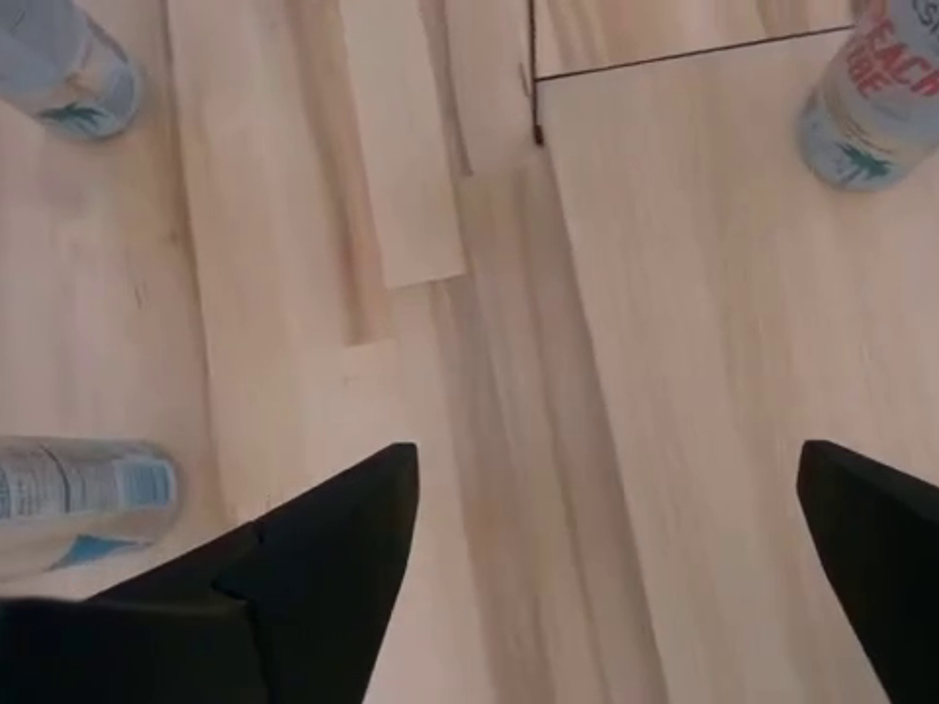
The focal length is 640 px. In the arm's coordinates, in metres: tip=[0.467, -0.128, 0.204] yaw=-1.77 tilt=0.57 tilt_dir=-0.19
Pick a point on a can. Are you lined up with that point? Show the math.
Can: pixel (938, 55)
Going straight down, the gripper lands at: (579, 483)
Offset right in the picture ≈ 0.110 m
Offset up in the picture ≈ 0.131 m
Picture right, in the arm's axes = (cos(yaw), sin(yaw)) = (cos(-1.77), sin(-1.77)) = (-0.198, -0.980)
Picture up, in the arm's axes = (-sin(yaw), cos(yaw)) = (0.980, -0.198)
Move = offset right × picture right + offset up × picture up = 0.110 × (-0.198, -0.980) + 0.131 × (0.980, -0.198) = (0.107, -0.134) m
Goal = tip + move = (0.467, -0.128) + (0.107, -0.134) = (0.574, -0.262) m
Length of the move = √(0.107² + (-0.134)²) = 0.171 m
Lined up (within 0.02 m)? 0.171 ≥ 0.02, so no
